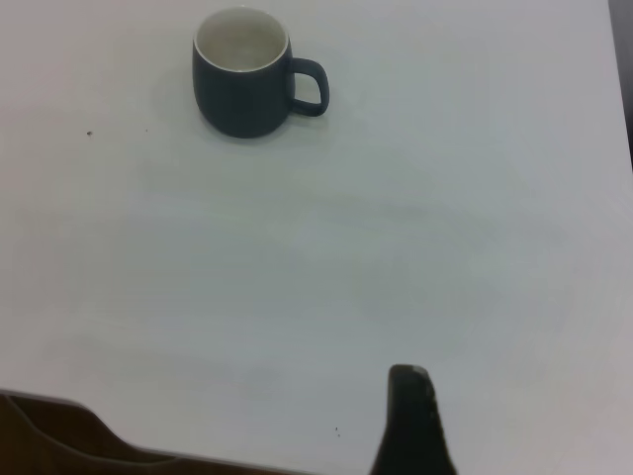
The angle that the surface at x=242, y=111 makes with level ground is 86°.
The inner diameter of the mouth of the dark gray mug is 0.08 metres.
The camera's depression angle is 61°.
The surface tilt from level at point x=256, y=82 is 84°.
